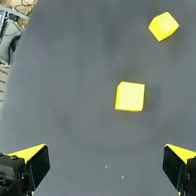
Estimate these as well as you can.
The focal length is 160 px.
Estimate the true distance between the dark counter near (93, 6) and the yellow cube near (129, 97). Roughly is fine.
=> 16 cm
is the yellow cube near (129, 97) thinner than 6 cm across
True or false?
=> true
